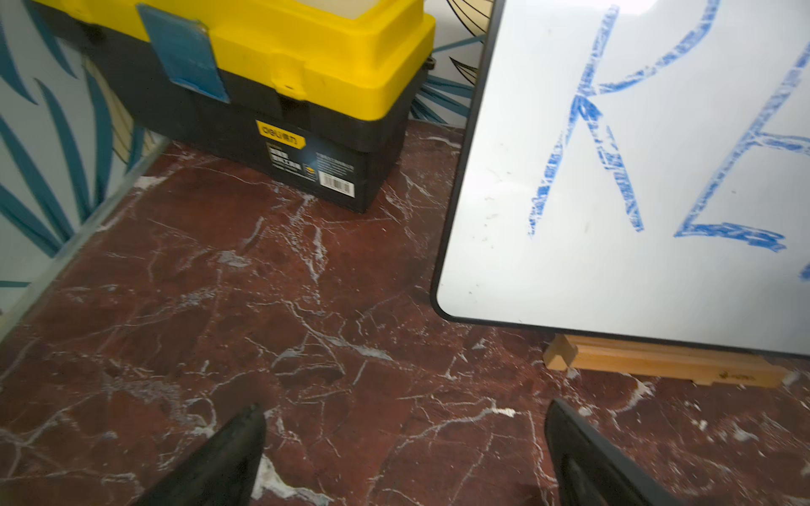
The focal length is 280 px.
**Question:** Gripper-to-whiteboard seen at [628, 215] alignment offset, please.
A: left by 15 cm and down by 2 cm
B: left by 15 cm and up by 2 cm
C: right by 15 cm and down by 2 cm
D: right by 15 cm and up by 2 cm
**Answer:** D: right by 15 cm and up by 2 cm

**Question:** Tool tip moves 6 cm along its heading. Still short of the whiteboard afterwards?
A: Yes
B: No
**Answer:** A: Yes

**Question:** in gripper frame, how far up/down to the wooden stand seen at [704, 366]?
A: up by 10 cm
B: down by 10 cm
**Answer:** B: down by 10 cm

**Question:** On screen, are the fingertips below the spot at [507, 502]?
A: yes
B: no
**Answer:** B: no

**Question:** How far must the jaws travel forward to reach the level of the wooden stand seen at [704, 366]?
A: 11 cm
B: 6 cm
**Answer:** A: 11 cm

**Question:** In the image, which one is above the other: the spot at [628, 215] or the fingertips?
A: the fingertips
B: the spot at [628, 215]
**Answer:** B: the spot at [628, 215]

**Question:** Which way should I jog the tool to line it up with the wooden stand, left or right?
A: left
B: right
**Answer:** B: right

